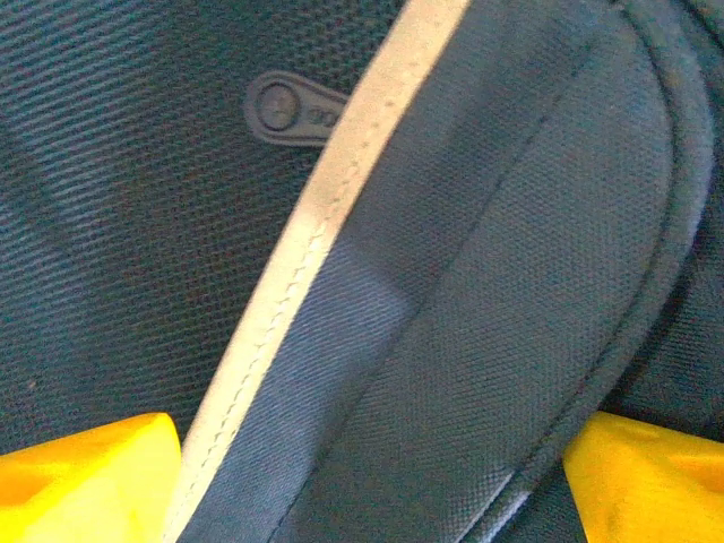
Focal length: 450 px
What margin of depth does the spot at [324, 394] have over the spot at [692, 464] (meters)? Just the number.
0.026
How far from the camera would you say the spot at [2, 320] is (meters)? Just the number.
0.119
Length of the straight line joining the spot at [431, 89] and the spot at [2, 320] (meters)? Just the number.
0.126
